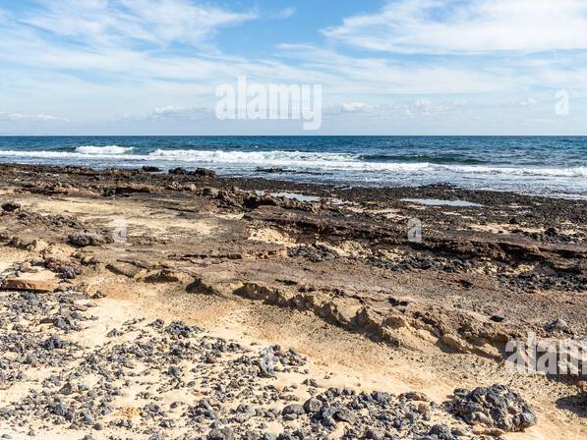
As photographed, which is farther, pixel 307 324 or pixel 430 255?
pixel 430 255

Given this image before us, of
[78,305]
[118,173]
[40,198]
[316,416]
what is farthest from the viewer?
[118,173]

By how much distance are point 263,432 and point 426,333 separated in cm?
331

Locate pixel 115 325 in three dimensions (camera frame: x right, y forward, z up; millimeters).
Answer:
(-2520, 7806, -1449)

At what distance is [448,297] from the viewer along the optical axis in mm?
10028

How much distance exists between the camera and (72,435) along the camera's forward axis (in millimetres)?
4961

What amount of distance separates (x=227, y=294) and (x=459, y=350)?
3.80 metres

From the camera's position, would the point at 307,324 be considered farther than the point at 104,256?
No

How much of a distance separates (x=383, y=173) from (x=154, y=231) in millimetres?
23423

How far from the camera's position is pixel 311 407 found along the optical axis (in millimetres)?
5684

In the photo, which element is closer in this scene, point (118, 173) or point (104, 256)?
point (104, 256)

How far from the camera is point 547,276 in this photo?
11.7m

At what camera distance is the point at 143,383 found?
6091 millimetres

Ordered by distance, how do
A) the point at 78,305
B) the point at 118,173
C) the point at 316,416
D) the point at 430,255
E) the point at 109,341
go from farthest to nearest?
1. the point at 118,173
2. the point at 430,255
3. the point at 78,305
4. the point at 109,341
5. the point at 316,416

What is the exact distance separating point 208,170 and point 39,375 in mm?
30582

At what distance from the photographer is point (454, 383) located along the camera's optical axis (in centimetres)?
658

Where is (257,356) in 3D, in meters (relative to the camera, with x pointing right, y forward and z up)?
(-0.47, 6.96, -1.63)

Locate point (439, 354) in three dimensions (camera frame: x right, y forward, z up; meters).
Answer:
(1.84, 7.36, -1.67)

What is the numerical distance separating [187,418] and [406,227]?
12238 millimetres

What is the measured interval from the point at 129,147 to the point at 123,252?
6429cm

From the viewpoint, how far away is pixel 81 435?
496 centimetres

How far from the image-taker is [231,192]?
2364 cm

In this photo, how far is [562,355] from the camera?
23.4ft
